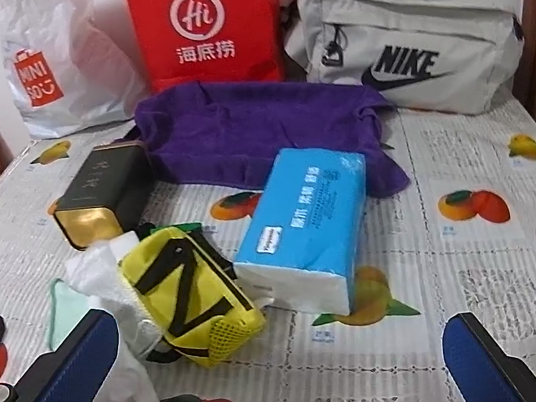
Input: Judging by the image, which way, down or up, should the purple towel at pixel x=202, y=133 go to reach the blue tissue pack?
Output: down
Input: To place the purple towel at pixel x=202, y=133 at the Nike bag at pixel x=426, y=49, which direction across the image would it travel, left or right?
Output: right
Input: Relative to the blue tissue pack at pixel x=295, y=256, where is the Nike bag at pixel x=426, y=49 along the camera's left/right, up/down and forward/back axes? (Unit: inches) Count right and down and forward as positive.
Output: 7.8, -10.3, 8.1
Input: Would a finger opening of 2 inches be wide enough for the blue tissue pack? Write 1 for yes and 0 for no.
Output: 0
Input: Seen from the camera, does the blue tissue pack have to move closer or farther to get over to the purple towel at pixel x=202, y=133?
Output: farther
